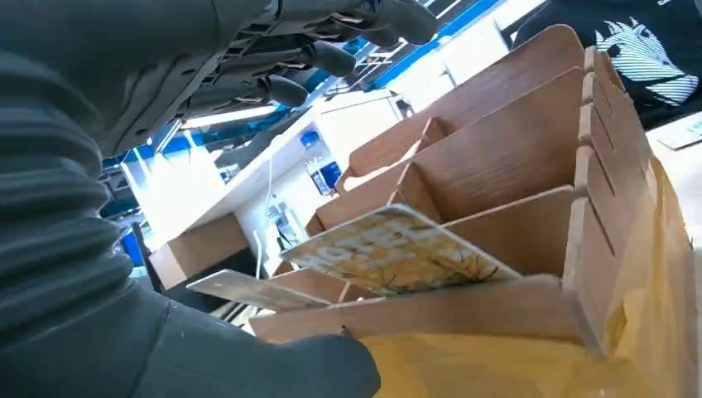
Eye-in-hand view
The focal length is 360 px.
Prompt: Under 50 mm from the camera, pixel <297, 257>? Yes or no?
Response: no

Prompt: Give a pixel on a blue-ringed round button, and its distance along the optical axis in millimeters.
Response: not in the image

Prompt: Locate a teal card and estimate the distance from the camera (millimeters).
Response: not visible

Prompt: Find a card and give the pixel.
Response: <389, 249>

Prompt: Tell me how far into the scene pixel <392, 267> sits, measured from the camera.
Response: 104 mm

